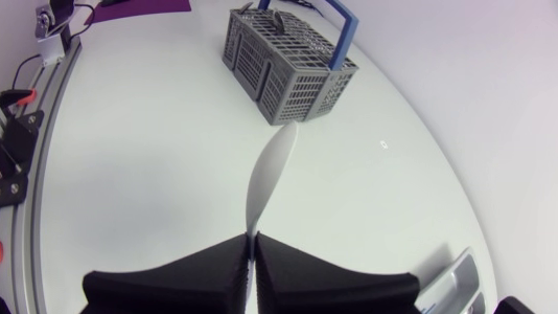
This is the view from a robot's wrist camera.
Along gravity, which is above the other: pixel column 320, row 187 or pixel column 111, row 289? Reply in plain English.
Of pixel column 320, row 187 and pixel column 111, row 289, pixel column 111, row 289 is higher.
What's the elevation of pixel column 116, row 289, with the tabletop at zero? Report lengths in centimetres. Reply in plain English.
Pixel column 116, row 289 is 22.6 cm above the tabletop.
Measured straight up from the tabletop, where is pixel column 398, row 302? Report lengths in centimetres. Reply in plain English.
Relative to the tabletop, the height of pixel column 398, row 302 is 23.6 cm.
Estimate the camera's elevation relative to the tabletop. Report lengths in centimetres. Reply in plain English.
The camera is 27.2 cm above the tabletop.
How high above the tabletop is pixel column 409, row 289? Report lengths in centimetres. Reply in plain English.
Relative to the tabletop, the height of pixel column 409, row 289 is 23.8 cm.
